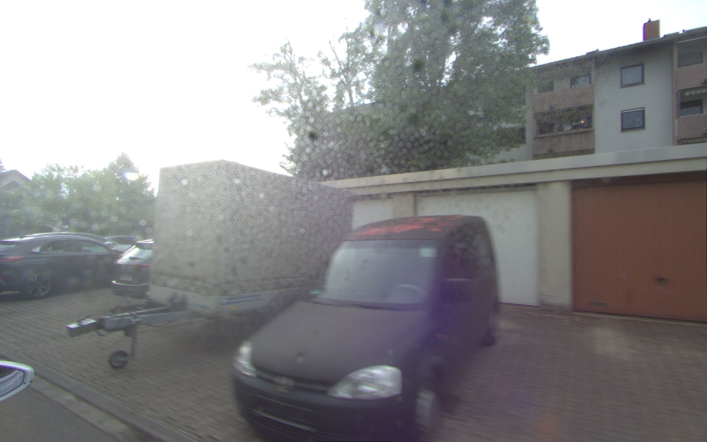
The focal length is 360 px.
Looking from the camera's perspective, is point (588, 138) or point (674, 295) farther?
point (588, 138)

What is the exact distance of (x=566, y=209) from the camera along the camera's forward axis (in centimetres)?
643

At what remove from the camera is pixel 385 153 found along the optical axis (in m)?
17.7

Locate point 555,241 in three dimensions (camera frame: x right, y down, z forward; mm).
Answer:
(3632, 244, 6531)

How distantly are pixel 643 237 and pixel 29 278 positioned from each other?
12344mm

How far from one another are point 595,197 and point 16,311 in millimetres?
11202

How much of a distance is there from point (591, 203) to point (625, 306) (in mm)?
1741

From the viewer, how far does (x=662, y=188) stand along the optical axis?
5.82 meters

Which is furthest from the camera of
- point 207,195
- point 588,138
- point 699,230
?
point 588,138

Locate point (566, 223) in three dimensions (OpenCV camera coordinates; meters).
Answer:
(3.79, -0.08, 6.44)

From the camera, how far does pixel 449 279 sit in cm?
357

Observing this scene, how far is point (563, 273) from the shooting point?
21.1 ft

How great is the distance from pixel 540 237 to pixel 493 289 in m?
2.79

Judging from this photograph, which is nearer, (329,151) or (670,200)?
(670,200)

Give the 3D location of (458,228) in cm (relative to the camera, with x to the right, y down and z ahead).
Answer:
(119, 1, 409)

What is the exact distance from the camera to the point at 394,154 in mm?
18261

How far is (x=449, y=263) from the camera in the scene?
352cm

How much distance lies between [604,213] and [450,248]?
420cm

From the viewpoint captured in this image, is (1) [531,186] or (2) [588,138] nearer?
(1) [531,186]

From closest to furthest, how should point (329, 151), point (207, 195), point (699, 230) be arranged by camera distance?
point (207, 195) < point (699, 230) < point (329, 151)

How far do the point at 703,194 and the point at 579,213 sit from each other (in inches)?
64.3

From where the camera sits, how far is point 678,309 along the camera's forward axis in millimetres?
5695

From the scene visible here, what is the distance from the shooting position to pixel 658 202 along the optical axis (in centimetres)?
584
